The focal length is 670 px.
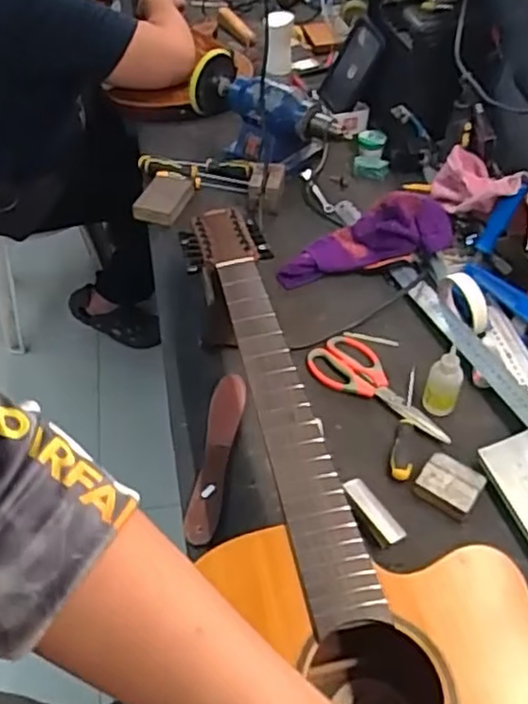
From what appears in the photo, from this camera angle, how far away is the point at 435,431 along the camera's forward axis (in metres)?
0.824

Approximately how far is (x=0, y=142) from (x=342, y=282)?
0.929 m

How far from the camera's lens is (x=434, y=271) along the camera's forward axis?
0.989 metres

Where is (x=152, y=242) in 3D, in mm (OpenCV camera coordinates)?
(-185, -182, 1099)

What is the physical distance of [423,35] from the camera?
3.480 feet

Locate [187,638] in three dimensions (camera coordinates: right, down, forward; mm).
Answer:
(-38, 141, 343)

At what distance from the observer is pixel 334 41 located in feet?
5.029

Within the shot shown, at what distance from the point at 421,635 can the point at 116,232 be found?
61.50 inches

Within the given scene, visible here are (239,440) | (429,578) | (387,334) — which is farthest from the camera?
(387,334)

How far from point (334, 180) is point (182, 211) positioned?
0.281 m

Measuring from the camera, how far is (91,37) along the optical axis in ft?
4.258

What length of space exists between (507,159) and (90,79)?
85.8 centimetres

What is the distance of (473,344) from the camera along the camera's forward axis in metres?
0.888

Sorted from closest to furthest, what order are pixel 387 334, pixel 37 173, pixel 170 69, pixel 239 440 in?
pixel 239 440
pixel 387 334
pixel 170 69
pixel 37 173

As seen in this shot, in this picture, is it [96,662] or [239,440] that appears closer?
[96,662]

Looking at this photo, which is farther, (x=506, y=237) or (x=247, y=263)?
(x=506, y=237)

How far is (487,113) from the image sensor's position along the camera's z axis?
1065mm

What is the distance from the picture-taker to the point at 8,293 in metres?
1.911

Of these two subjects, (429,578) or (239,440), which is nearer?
(429,578)

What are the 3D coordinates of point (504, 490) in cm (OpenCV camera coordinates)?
(25.8, 14.8, 76.0)

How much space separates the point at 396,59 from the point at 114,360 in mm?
1150

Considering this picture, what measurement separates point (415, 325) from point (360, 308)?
8.7 centimetres

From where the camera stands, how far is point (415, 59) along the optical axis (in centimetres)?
108.9
